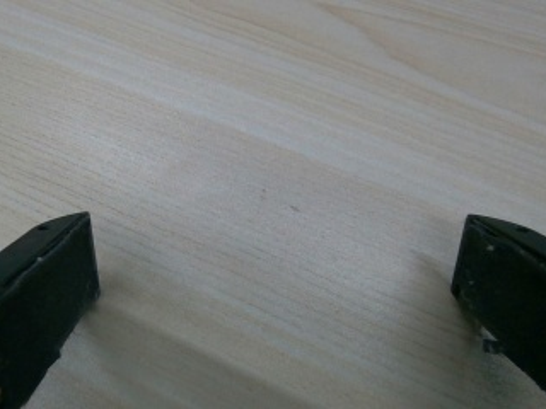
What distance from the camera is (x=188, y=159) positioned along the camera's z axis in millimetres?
114

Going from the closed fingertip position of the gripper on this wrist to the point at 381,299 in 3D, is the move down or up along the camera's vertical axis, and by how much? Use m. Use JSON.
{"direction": "down", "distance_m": 0.019}

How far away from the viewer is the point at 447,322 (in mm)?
99

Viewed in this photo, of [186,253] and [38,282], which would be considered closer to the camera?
[38,282]

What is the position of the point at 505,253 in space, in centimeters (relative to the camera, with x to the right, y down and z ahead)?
(4.4, 0.9, 7.5)

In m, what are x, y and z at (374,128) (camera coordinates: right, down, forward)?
(0.033, -0.025, 0.124)

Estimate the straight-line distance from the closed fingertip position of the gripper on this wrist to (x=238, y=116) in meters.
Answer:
0.038

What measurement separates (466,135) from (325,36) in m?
0.062

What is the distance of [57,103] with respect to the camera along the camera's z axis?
120 millimetres

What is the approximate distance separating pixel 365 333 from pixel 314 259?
0.074ft

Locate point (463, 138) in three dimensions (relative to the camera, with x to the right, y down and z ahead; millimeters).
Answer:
(61, -21, 125)

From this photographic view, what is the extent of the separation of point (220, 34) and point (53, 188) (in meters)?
0.082

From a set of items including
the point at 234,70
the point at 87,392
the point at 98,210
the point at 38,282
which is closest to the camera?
the point at 38,282

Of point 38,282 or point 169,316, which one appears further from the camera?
point 169,316

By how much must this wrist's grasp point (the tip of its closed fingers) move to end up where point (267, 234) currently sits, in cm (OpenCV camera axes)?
(-0.1, 0.2, -0.7)

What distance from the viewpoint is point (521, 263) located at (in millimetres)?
71

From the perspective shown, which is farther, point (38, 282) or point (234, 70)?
point (234, 70)

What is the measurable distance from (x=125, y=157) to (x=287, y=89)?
5.9 cm

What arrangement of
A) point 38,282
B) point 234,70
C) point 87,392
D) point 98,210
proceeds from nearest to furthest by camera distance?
point 38,282, point 87,392, point 98,210, point 234,70

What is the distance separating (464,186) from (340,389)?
70 millimetres

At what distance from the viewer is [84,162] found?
11.1 cm

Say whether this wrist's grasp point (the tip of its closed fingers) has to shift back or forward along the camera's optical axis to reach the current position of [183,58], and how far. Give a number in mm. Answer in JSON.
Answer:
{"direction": "forward", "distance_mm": 19}

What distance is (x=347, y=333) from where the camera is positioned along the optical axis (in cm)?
9.6

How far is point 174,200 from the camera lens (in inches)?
4.24

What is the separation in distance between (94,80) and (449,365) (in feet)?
0.453

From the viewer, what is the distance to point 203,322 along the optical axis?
0.308 ft

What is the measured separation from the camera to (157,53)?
13.3 centimetres
